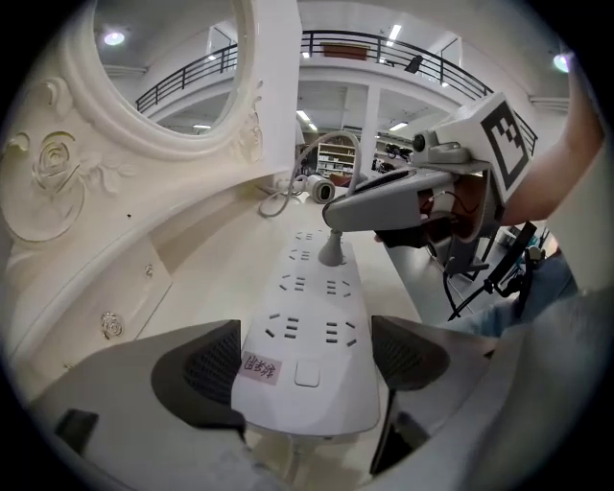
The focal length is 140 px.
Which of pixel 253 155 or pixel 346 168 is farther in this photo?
pixel 346 168

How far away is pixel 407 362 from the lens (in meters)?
0.050

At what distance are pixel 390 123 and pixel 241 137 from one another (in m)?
4.743

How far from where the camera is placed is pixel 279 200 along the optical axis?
41.9cm

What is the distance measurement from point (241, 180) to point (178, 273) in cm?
20.0

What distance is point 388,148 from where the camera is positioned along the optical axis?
7.444 feet

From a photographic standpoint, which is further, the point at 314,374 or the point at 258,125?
the point at 258,125

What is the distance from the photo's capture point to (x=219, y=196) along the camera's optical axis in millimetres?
328

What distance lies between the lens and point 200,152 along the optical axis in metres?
0.236

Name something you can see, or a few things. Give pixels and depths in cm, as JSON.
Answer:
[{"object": "small pink sticker", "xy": [261, 366], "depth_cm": 7.0}, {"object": "power strip", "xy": [312, 308], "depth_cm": 10.8}]

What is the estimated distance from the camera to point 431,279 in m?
1.298

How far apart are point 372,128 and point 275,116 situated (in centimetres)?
233.0

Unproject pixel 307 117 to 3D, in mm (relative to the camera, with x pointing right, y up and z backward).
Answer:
(-4, 4367, -3941)

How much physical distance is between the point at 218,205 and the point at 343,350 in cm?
39.9

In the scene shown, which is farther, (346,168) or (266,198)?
(346,168)

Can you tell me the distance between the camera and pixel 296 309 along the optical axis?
0.350 ft

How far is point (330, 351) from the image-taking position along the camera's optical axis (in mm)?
81

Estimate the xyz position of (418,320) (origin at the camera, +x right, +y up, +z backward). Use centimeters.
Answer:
(12.6, -8.5, -12.9)
